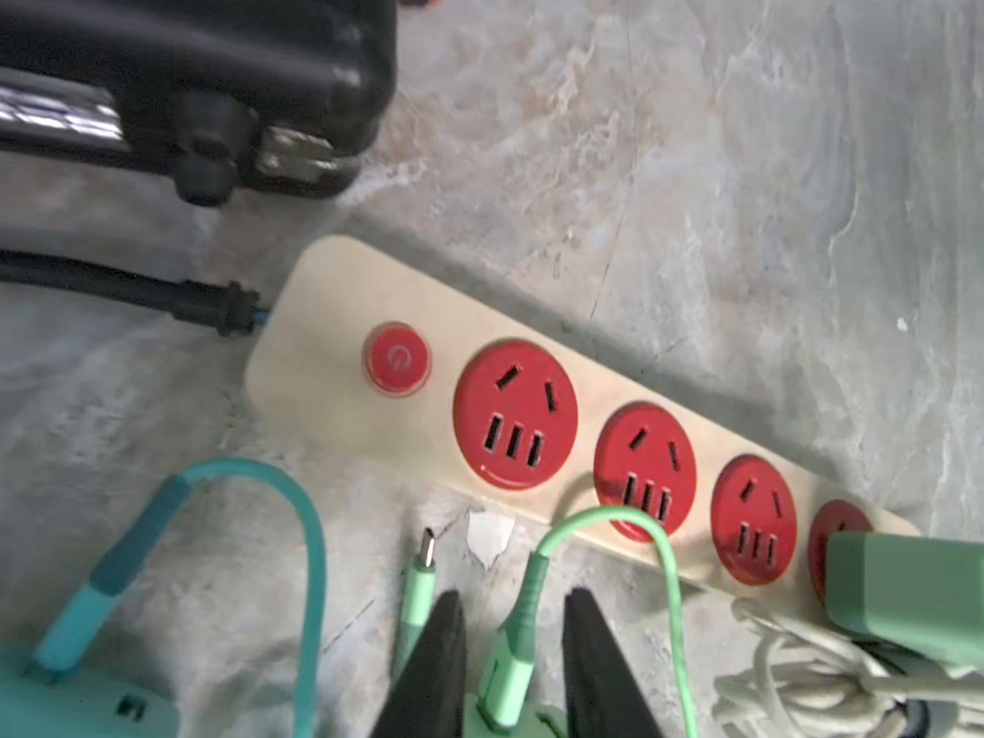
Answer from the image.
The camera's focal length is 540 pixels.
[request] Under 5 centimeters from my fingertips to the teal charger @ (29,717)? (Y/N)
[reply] N
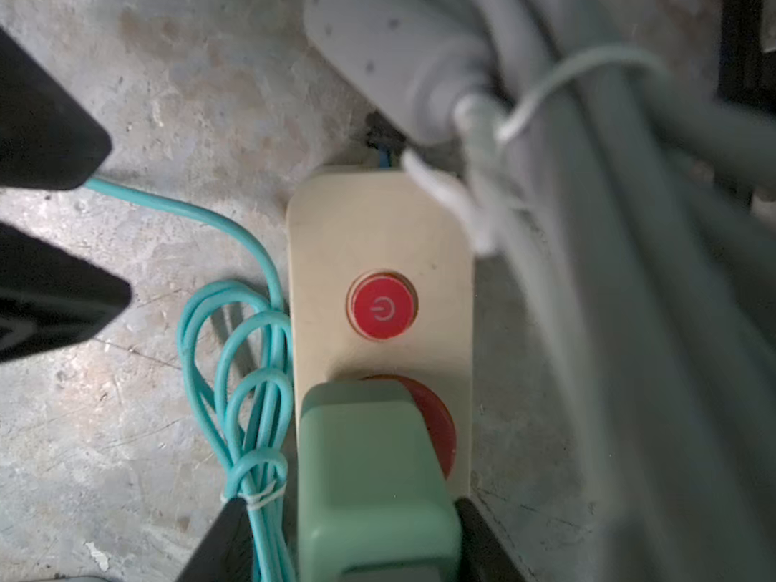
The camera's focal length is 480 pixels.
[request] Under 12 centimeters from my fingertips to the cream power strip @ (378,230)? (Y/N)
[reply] Y
